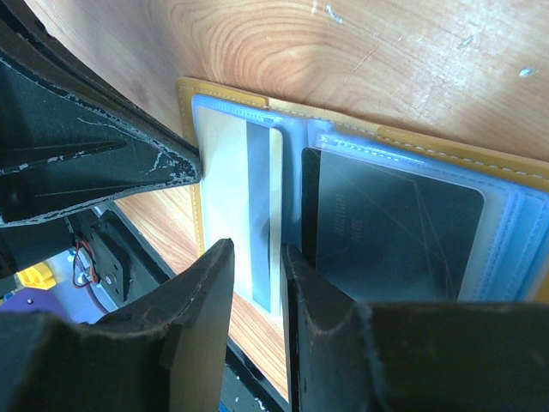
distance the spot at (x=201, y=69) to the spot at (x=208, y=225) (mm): 75
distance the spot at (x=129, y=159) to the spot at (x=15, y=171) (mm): 40
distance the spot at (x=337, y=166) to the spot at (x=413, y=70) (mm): 34
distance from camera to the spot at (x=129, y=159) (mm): 153
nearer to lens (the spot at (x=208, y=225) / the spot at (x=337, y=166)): spot at (x=337, y=166)
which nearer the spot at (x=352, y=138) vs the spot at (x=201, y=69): spot at (x=352, y=138)
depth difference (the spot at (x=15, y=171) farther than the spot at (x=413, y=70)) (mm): 35
